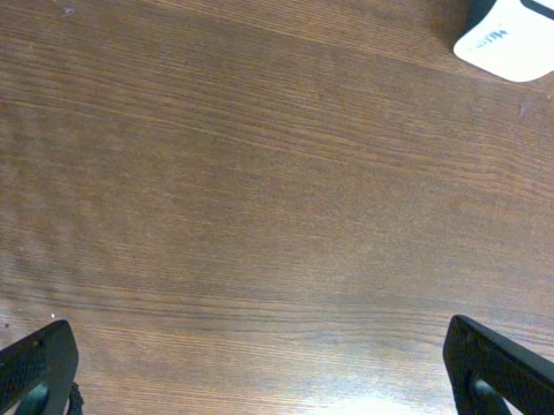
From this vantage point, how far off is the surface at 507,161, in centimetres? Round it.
Approx. 38 cm.
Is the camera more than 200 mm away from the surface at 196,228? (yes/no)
Yes.
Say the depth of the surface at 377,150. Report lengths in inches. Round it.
Approx. 14 in.
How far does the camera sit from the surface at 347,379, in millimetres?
Approx. 357 mm.
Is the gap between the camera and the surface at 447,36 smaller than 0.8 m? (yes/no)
Yes.
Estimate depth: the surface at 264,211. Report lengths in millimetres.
Approx. 337 mm.
